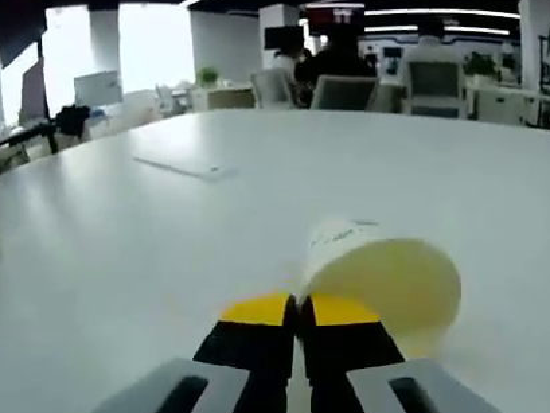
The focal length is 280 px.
From where this photo was taken, how far away is the surface at (510,22)? 347 cm
What's the depth of the surface at (529,149) in this frame? 40 cm
what depth is the surface at (379,105) at 216 cm
